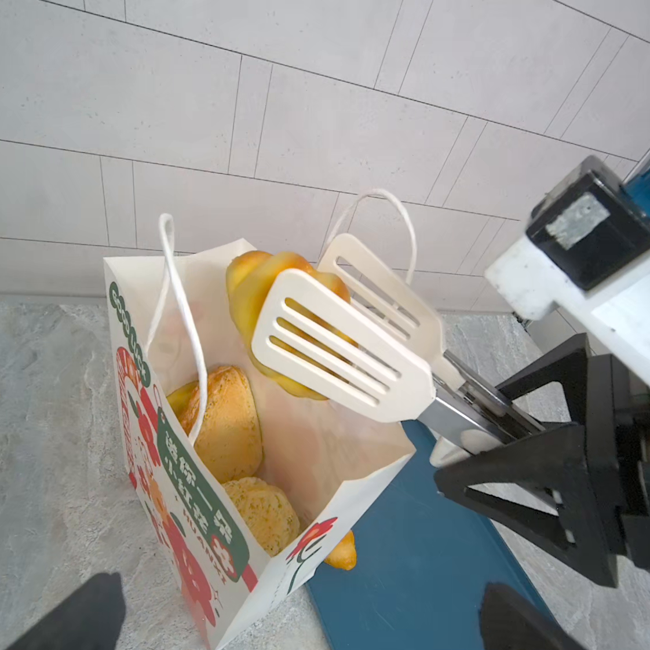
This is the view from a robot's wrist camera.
how far r the fingers from the paper bag at x=335, y=457

0.211 m

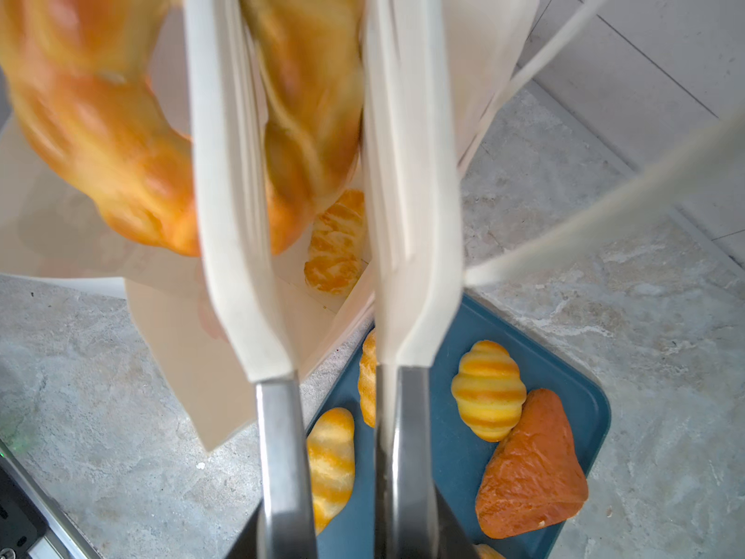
how far r the fingers from the orange-brown loaf at x=533, y=490

0.292 m

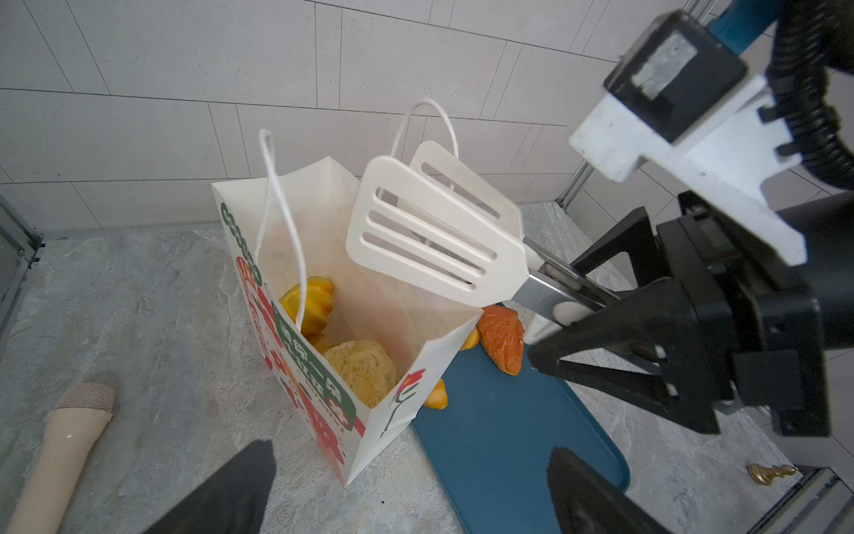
how far r the fingers from the orange-brown loaf at x=499, y=325

0.427 m

